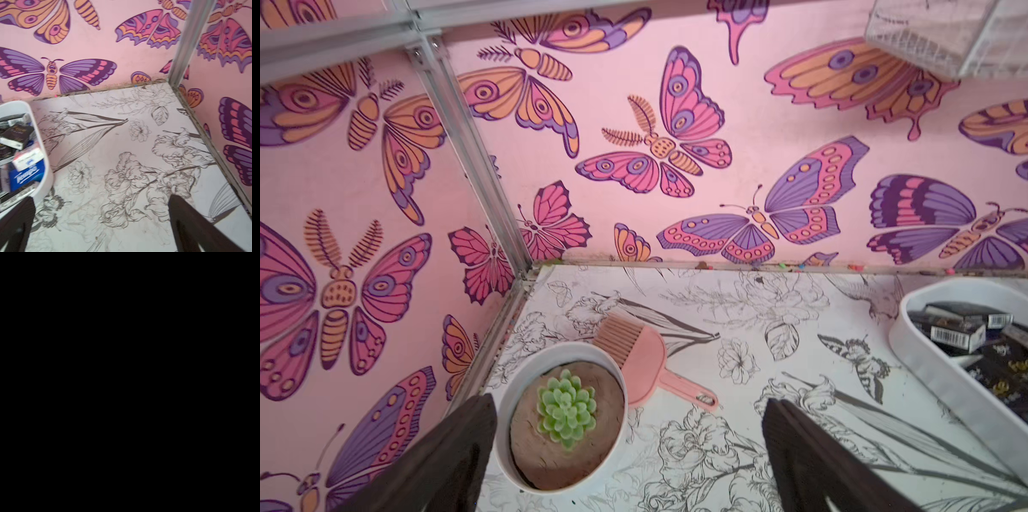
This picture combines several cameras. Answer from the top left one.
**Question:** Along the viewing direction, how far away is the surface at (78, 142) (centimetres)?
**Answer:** 33.8cm

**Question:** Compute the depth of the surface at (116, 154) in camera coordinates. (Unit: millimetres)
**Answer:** 331mm

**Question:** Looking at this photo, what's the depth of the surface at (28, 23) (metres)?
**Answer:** 0.294m

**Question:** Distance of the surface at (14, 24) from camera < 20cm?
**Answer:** no

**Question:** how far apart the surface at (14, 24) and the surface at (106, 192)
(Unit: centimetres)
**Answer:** 41.0cm

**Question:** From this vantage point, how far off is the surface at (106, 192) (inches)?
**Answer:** 11.1in

